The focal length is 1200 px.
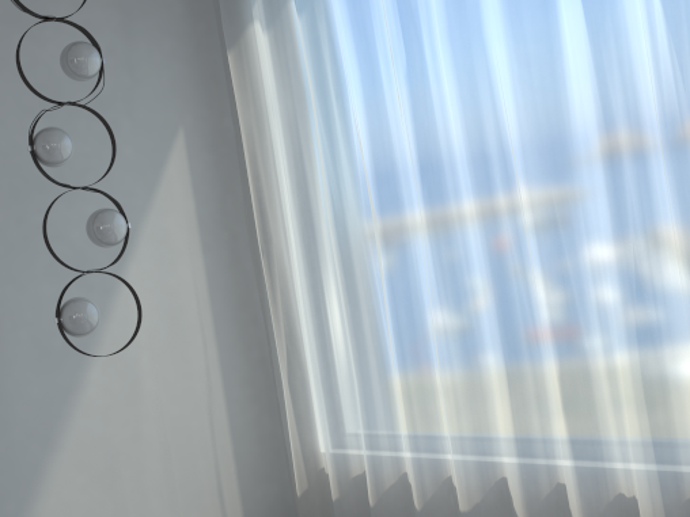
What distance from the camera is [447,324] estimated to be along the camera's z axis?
462 centimetres

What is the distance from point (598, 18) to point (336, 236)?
1751 millimetres

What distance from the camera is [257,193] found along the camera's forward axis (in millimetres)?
5731

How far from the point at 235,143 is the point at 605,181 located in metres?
2.56

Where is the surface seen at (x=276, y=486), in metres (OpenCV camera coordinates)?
(-0.34, 1.13, 5.97)

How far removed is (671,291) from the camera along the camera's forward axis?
3723mm

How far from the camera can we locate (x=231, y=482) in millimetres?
5841

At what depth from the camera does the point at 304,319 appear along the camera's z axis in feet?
18.3

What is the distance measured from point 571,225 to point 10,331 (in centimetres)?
262

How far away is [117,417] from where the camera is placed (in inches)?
219

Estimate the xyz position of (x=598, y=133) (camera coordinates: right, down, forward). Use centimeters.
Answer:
(81, -40, 382)

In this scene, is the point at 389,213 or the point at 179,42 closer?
the point at 389,213

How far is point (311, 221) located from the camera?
5.42 metres

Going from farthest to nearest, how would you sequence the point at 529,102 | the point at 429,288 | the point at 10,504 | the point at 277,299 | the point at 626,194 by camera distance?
1. the point at 277,299
2. the point at 10,504
3. the point at 429,288
4. the point at 529,102
5. the point at 626,194

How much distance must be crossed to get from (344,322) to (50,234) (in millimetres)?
1375

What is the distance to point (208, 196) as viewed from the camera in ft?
19.5

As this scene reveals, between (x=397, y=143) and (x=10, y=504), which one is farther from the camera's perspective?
(x=10, y=504)

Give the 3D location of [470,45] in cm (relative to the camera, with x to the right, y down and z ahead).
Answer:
(46, -77, 437)

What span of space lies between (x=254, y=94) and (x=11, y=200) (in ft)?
3.91

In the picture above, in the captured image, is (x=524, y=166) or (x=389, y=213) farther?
(x=389, y=213)

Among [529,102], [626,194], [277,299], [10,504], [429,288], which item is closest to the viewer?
[626,194]

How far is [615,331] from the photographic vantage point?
3.89m

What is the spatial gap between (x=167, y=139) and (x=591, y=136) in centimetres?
257
